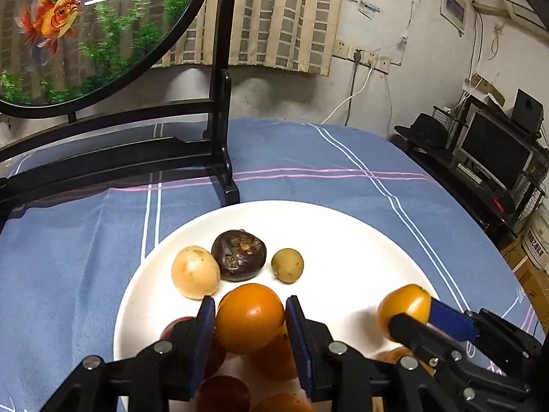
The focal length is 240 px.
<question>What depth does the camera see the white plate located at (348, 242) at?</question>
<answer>22.3 centimeters</answer>
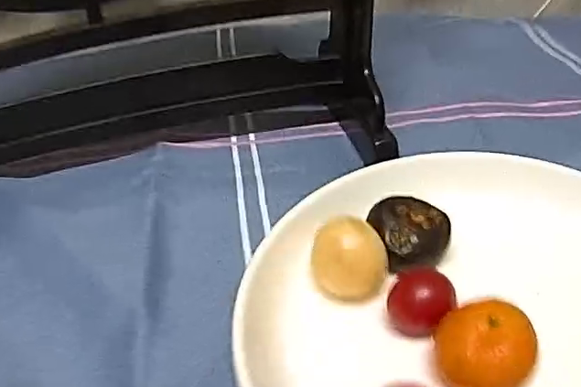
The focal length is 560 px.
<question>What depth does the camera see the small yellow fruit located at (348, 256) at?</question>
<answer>25.9 centimeters</answer>
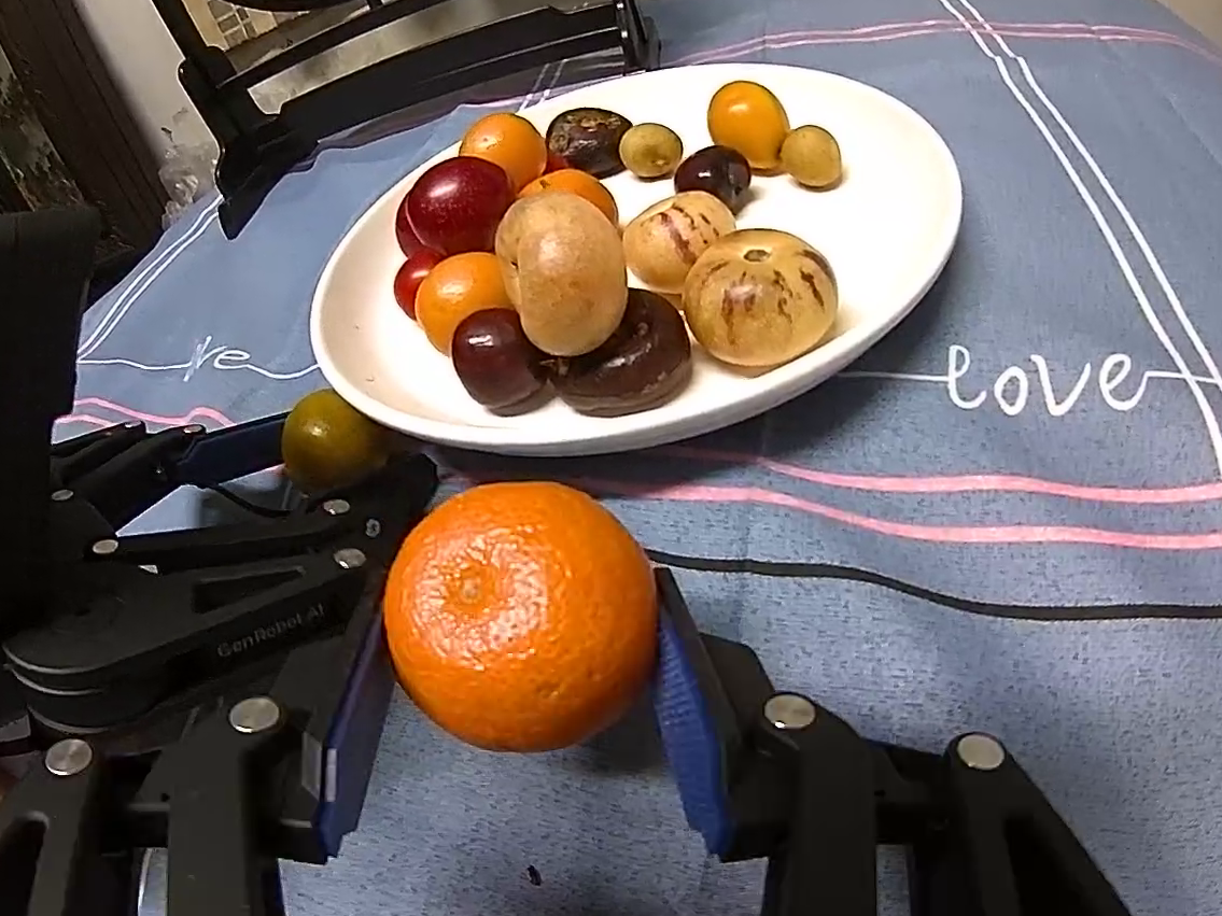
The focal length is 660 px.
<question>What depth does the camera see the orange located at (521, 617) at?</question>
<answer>9.7 centimeters</answer>
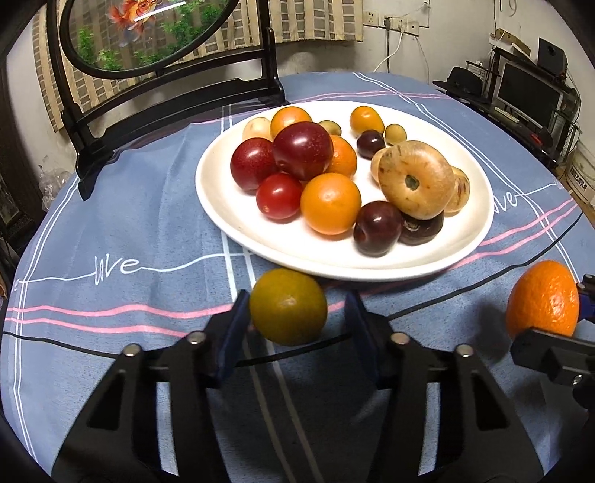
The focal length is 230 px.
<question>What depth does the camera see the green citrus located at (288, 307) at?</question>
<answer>9.5 centimeters</answer>
